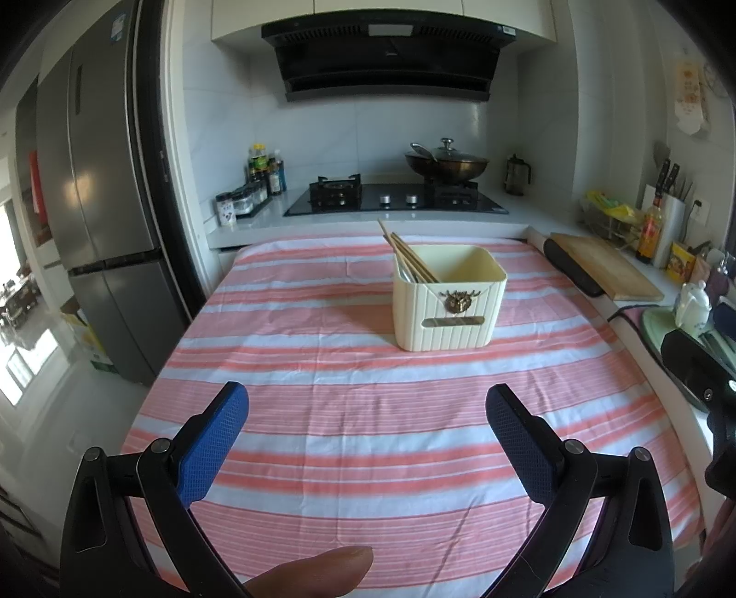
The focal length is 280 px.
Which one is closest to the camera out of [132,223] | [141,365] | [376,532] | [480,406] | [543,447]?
[543,447]

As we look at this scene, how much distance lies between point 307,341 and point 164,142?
0.70 meters

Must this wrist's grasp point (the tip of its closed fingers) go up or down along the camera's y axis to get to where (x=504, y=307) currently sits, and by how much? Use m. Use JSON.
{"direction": "up", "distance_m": 0.030}

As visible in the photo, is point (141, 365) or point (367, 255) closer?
point (367, 255)

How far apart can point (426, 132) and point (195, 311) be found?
47.91 inches

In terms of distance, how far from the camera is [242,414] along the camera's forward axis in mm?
101

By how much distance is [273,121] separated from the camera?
3.466ft

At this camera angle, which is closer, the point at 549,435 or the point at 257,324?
the point at 549,435

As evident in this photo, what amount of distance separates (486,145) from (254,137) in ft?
3.57

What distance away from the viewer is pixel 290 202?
3.365 feet

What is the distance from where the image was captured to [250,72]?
89.5 centimetres

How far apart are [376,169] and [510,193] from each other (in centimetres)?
62.7

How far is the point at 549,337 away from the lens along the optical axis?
42.9cm

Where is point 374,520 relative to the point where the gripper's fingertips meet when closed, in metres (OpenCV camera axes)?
(0.010, 0.184, 0.098)

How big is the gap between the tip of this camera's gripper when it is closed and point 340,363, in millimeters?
294

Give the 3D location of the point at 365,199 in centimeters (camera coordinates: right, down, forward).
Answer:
(-0.1, -37.6, 96.7)

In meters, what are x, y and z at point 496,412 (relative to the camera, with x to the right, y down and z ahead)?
(0.051, 0.042, 0.097)

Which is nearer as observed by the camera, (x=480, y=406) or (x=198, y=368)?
(x=480, y=406)

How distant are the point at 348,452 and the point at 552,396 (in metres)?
0.30

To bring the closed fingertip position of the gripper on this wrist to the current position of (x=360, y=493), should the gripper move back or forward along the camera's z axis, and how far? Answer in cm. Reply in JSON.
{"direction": "forward", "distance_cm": 12.5}

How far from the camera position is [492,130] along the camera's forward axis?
1.06m

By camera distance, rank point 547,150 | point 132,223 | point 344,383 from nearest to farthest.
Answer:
point 344,383
point 132,223
point 547,150

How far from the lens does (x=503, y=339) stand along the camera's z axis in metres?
0.44

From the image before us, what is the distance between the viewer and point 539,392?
0.34 meters

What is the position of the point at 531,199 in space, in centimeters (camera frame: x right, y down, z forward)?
(73.2, -46.1, 103.3)

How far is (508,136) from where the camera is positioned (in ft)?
3.48

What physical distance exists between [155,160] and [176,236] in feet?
0.83
